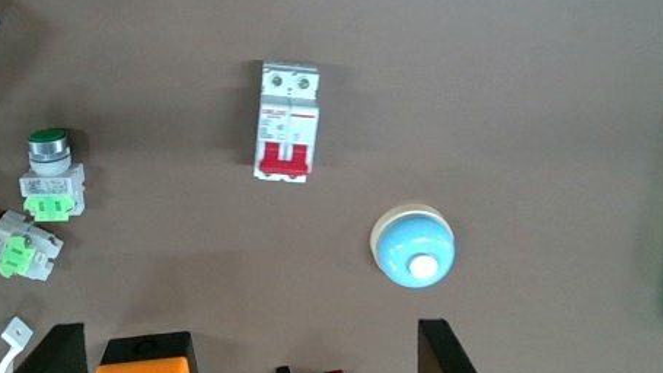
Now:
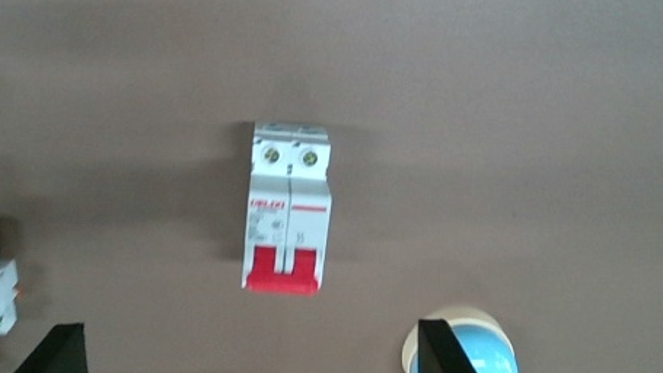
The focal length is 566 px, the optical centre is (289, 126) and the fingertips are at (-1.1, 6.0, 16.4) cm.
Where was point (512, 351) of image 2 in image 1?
[451, 236]
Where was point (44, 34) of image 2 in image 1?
out of view
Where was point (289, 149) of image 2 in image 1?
[289, 77]
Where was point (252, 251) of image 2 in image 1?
[263, 145]
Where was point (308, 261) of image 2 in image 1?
[301, 153]
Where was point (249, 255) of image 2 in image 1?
[261, 148]
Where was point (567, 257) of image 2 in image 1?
[494, 166]
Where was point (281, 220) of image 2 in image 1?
[283, 124]
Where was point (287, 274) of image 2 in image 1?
[287, 161]
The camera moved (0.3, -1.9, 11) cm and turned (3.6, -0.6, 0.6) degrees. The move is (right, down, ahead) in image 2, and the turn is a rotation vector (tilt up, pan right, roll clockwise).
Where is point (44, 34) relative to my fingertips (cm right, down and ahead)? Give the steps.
In image 1: out of view, so can't triangulate
Depth by eye: about 28.5 cm
Right of the camera = (x - centre x) * depth / focal length = (44 - 289) * 28.5 / 566 = -12.3 cm
Down from the camera = (y - centre y) * depth / focal length = (34 - 126) * 28.5 / 566 = -4.6 cm
From the fingertips = (right, down, depth) - fingertips = (-12.3, -4.6, 28.5) - (-1.1, 6.0, 16.4) = (-11.2, -10.6, 12.1) cm
Would the fingertips close on that exact spot? no
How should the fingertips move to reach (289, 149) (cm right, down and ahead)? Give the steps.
In image 1: (289, 77)
Lens distortion: small
With the camera's turn undone = (289, 77) rotated by (-3.6, 0.6, -0.6) degrees = (295, 113)
Shift in y = 113 - 149 = -36 px
Pixels from centre = 113 - 126 = -13 px
Depth = (focal length * move down - pixels from centre * move ahead) / shift = (566 * (-1.9) - (-13) * 11) / (-36) = (-1075.4 - (-143)) / (-36) = -932.4 / (-36) = 25.9 cm
Right of the camera = (x - centre x) * depth / focal length = (289 - 289) * 25.9 / 566 = 0.0 cm
Down from the camera = (y - centre y) * depth / focal length = (149 - 126) * 25.9 / 566 = 1.1 cm
From the fingertips = (right, down, depth) - fingertips = (0.0, 1.1, 25.9) - (-1.1, 6.0, 16.4) = (1.1, -4.9, 9.5) cm
Would the fingertips close on that exact spot? no
